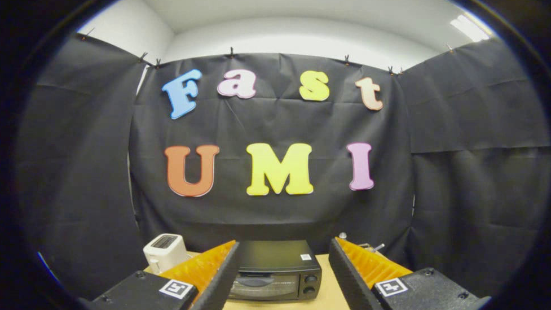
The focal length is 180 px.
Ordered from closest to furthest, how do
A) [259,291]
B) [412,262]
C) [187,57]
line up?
[259,291], [412,262], [187,57]

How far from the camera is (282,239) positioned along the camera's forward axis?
0.857 m

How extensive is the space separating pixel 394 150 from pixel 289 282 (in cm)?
102.8

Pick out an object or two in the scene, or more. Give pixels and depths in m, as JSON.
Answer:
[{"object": "black toaster oven", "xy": [275, 273], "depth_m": 0.401}, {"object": "white pop-up toaster", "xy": [166, 252], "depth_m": 0.494}]

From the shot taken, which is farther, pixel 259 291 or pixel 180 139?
pixel 180 139

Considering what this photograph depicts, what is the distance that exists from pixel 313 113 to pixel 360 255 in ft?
3.160

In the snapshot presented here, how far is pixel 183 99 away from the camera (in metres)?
0.954

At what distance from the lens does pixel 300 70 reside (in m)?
1.031

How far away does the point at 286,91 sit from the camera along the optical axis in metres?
1.001

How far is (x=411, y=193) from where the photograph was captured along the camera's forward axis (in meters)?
0.921

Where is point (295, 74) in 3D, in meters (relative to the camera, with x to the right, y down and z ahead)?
(0.114, -0.580, 1.023)

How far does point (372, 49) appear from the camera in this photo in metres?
1.101

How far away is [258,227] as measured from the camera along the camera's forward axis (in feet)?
2.824

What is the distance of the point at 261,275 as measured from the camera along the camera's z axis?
15.67 inches

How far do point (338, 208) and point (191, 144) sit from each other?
0.891m

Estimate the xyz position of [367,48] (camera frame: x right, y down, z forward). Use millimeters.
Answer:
(732, -1050, 1100)

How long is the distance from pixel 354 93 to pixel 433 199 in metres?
0.918

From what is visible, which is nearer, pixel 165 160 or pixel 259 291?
pixel 259 291
